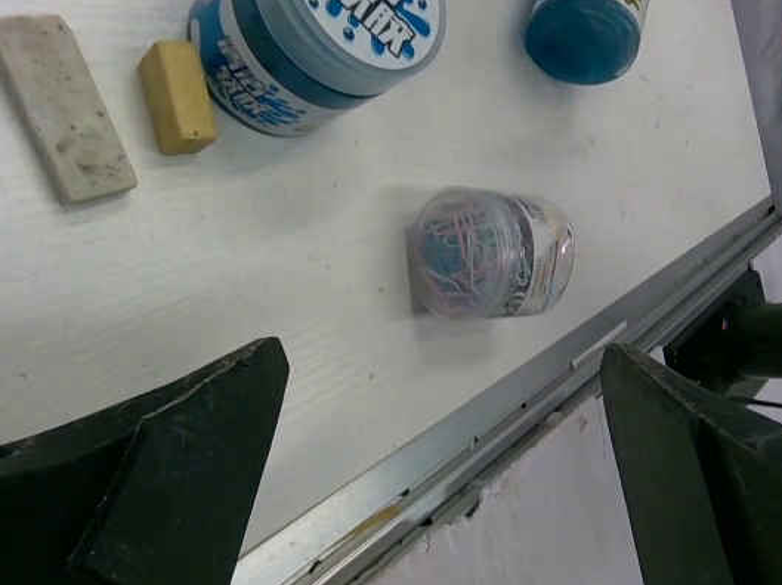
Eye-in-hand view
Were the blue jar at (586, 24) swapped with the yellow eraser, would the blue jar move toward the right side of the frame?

no

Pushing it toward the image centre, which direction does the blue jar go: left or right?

left

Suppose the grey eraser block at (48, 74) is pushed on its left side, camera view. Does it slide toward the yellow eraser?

yes

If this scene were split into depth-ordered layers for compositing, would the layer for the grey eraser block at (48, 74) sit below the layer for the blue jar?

no

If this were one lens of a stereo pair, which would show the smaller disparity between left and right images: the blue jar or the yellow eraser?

the blue jar

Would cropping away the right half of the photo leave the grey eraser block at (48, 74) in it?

yes

